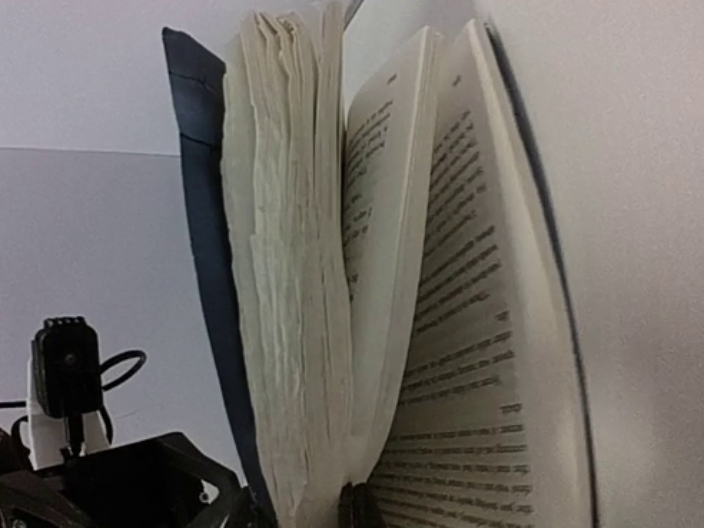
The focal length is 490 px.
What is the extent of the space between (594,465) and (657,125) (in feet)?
0.244

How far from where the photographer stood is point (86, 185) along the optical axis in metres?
0.617

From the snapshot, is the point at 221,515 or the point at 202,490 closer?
the point at 221,515

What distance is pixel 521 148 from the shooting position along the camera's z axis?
0.410 feet

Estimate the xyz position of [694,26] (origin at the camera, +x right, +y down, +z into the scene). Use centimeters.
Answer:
(6.8, -4.6, 7.3)

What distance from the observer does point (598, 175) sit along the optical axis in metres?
0.102

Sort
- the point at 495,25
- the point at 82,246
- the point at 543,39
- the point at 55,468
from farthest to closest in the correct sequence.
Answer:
1. the point at 82,246
2. the point at 55,468
3. the point at 495,25
4. the point at 543,39

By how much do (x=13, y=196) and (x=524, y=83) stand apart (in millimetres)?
693

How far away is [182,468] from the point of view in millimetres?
238

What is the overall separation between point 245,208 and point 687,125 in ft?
0.293

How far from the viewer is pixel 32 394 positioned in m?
0.231

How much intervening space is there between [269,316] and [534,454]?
0.247 feet

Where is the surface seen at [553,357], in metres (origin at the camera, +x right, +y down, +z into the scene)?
(0.048, 0.022, 0.111)

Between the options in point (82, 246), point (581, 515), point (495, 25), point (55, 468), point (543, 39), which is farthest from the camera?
point (82, 246)

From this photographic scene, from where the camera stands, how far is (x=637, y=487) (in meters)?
0.084

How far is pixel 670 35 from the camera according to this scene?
7.9 cm

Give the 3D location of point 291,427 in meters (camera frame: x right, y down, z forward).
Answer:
(-0.010, 0.029, 0.083)

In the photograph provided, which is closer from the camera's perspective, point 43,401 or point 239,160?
point 239,160

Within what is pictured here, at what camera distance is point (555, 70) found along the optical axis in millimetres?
115

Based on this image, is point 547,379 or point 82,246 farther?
point 82,246

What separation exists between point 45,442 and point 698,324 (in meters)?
0.297

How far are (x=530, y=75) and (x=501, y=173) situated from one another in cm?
3.0

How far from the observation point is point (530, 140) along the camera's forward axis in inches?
4.99
